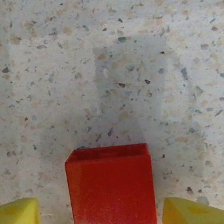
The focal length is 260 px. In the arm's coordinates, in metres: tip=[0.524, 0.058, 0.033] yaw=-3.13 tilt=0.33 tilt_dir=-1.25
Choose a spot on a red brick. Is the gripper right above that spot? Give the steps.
Red brick: at (112, 198)
Where the gripper would land: (100, 208)
Error right in the image: about 0.004 m
Error up in the image: about 0.004 m
Image right, in the arm's axes = (cos(yaw), sin(yaw)) = (cos(-3.13), sin(-3.13)) = (-1.000, -0.012)
Image up, in the arm's axes = (-sin(yaw), cos(yaw)) = (0.012, -1.000)
Move = error right * image right + error up * image up = 0.004 * (-1.000, -0.012) + 0.004 * (0.012, -1.000) = (-0.004, -0.004) m
New position = tip + move = (0.524, 0.058) + (-0.004, -0.004) = (0.520, 0.054) m
Distance to move = sqrt((-0.004)^2 + (-0.004)^2) = 0.006 m
Lined up (within 0.02 m)? 0.006 < 0.02, so yes
